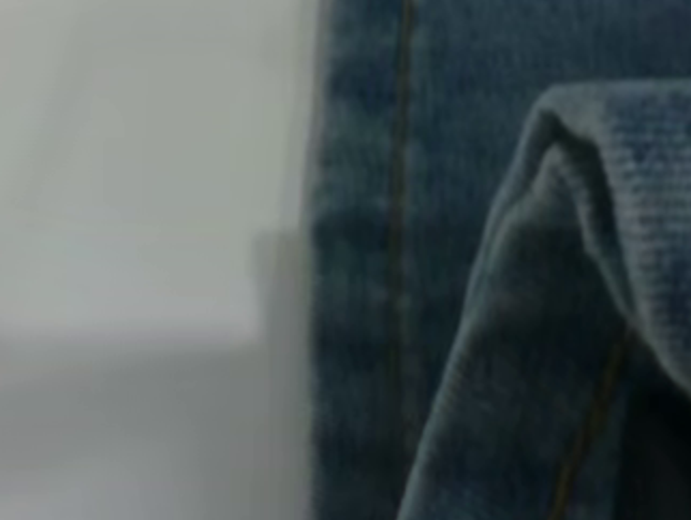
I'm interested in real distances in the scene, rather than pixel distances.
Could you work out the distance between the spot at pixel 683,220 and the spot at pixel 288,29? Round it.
Approximately 4 inches
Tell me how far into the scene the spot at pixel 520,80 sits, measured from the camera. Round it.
Approximately 7 inches
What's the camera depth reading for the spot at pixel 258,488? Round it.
Approximately 7 inches
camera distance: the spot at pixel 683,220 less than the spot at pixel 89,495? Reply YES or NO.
YES
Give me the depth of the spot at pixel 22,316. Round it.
Approximately 7 inches
